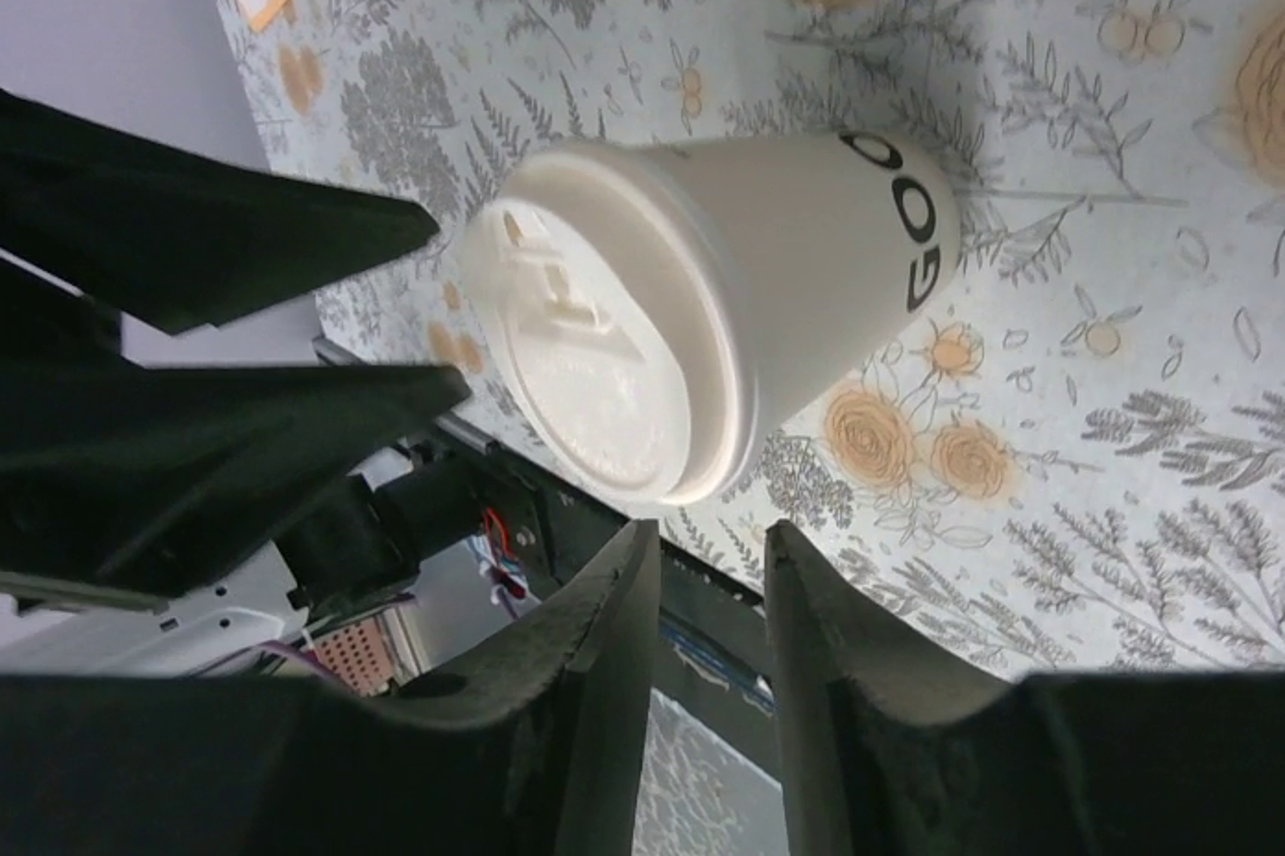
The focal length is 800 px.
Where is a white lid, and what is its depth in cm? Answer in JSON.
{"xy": [606, 342], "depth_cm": 17.8}
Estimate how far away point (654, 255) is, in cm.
15.7
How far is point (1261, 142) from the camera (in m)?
0.176
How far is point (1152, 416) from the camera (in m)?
0.218
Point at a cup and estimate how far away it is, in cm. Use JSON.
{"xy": [693, 273], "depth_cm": 15.7}
